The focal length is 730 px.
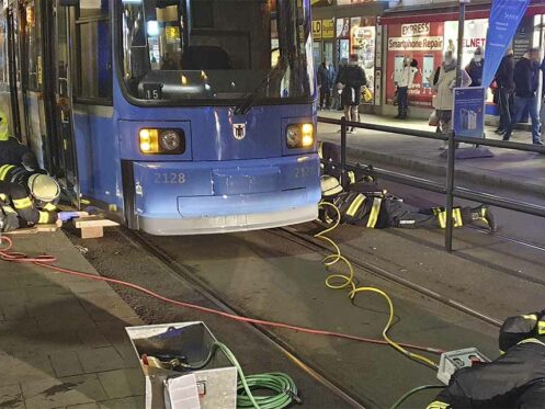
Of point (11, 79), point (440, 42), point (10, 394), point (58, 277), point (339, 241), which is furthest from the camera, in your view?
point (440, 42)

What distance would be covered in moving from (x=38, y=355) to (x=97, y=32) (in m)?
3.23

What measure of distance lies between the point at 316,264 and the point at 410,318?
5.36 ft

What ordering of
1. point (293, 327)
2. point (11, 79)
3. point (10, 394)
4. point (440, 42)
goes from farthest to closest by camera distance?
1. point (440, 42)
2. point (11, 79)
3. point (293, 327)
4. point (10, 394)

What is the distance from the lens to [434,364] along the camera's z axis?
15.4 ft

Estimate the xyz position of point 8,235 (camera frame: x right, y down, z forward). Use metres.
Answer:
(-2.85, 0.33, 7.90)

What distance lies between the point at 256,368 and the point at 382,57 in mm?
18890

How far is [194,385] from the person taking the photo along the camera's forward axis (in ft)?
11.5

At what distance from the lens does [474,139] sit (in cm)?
716

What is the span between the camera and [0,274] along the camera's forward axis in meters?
6.57

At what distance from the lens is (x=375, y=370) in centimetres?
466

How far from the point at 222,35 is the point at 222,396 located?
12.8 ft

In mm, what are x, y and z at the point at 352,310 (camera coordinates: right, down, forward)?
(631, 837, 5717)

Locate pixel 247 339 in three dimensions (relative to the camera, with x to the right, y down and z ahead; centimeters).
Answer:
(-18, 96, 518)

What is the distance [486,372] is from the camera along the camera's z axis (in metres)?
3.57

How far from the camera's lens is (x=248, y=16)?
22.4 feet

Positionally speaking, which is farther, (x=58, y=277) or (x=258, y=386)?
(x=58, y=277)

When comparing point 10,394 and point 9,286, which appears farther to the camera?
point 9,286

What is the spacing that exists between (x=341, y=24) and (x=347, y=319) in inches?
802

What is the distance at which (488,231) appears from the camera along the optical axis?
804cm

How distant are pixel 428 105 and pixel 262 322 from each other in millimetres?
16192

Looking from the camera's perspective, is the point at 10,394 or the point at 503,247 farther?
the point at 503,247

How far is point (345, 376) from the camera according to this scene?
4.57m
